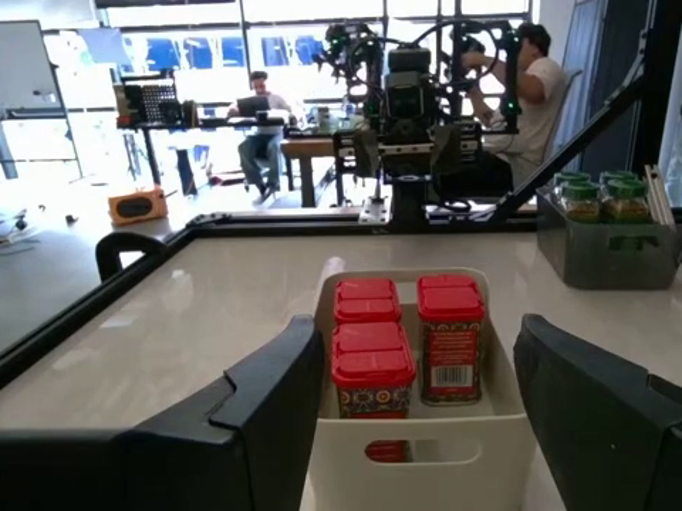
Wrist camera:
viewer distance to the point at (27,220): 351.6 centimeters
more distant of the point at (455,378) / the point at (630,476): the point at (455,378)
the point at (347,297) depth estimate: 31.5 centimeters
the point at (29,183)/the point at (445,260) farther from lens: the point at (29,183)
depth at the point at (621,50): 272.6 centimeters
distance between the point at (29,183) and the point at (455,378): 425.4 centimeters
distance from the point at (630,476) to the point at (445,260): 57.8 centimeters
estimated 3D distance, the point at (347,297) to the point at (621,50): 324.8 centimeters
